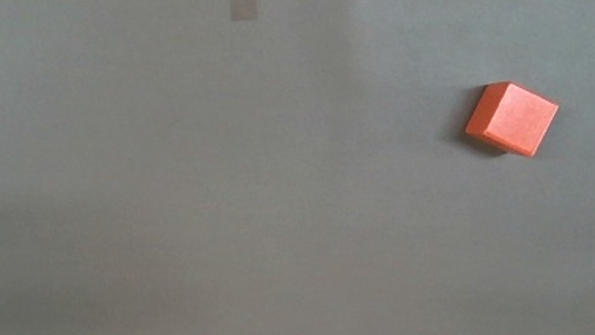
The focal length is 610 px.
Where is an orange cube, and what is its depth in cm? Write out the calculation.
Pixel: (512, 118)
Endpoints: (478, 102), (543, 134)
Apparent size = √((543 − 478)² + (134 − 102)²) = 72 px
Real size ≈ 6.1 cm
Depth = focal length × real size / apparent size = 610 × 6.1 / 72 = 51.7 cm
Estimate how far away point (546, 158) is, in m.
0.566
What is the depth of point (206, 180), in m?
0.568
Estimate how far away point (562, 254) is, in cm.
58.1
